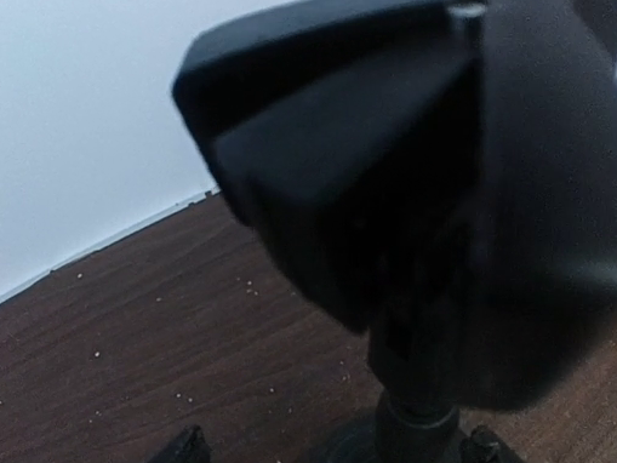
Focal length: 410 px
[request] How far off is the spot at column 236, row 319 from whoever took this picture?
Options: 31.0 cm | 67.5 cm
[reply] 31.0 cm
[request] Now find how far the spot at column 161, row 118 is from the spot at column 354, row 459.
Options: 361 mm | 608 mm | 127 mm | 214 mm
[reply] 361 mm
